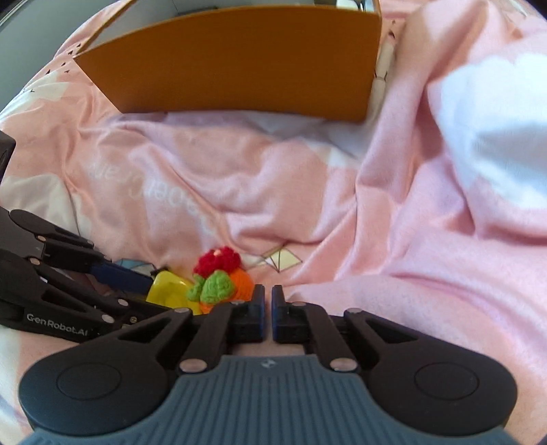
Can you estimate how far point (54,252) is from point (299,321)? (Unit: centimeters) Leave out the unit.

16.3

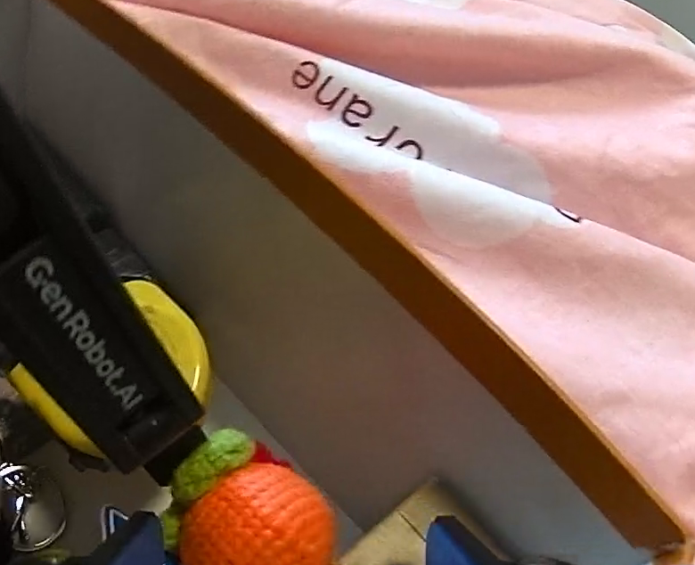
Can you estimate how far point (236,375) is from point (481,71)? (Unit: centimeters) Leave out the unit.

23.6

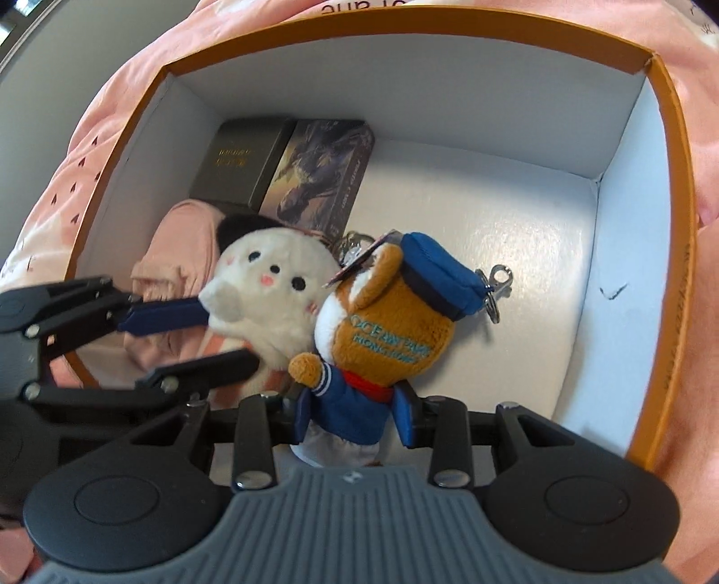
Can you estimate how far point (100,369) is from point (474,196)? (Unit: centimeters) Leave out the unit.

25.4

